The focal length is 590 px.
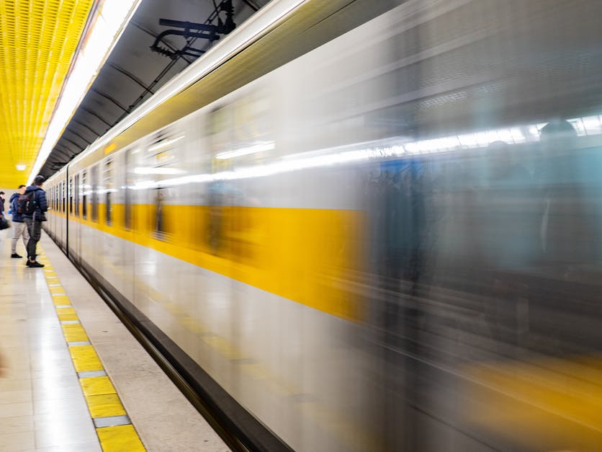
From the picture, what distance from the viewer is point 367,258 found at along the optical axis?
206 centimetres

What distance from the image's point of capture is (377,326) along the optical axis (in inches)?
78.8

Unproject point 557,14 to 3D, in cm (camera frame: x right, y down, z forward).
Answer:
(59, -48, 132)

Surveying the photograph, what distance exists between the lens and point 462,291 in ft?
5.18

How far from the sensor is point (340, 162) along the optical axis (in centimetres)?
227

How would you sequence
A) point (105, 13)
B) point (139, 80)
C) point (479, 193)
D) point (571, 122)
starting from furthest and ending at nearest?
point (139, 80) > point (105, 13) > point (479, 193) > point (571, 122)

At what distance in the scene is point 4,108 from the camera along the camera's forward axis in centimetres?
1638

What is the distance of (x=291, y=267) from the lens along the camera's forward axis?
2.63 m

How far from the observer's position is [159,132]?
5280mm

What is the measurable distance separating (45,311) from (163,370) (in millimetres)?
3682

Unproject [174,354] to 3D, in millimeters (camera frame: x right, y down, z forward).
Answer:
(-1059, 1079, 5073)

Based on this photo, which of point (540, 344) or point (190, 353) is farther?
point (190, 353)

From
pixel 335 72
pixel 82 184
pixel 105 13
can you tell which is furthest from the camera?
pixel 82 184

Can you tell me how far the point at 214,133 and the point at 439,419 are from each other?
8.38 feet

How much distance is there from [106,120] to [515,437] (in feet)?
69.4

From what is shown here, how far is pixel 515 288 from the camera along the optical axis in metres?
1.41

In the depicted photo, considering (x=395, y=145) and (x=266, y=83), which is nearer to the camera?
(x=395, y=145)

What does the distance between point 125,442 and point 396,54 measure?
2887mm

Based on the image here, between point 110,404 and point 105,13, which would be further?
point 105,13

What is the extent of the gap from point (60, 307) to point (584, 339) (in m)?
8.22

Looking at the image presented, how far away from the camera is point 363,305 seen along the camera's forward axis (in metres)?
2.09

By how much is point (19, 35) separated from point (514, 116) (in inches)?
371

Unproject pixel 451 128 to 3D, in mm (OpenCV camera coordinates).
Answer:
(423, -272, 1638)
